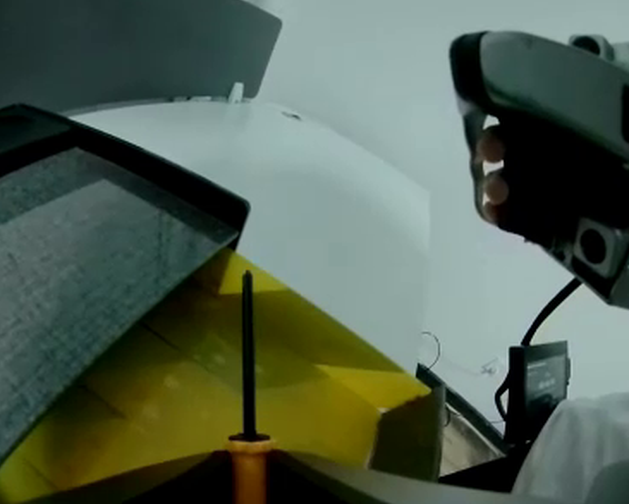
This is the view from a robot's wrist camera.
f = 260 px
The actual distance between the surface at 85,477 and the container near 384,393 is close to 17.7 centimetres.
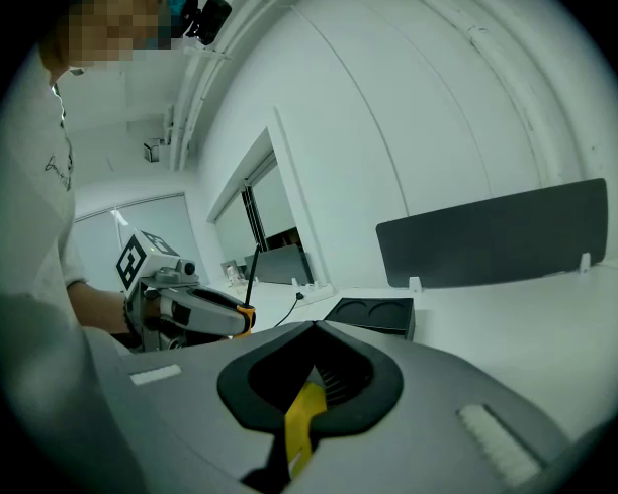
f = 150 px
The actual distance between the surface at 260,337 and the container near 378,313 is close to 32.2 centimetres.
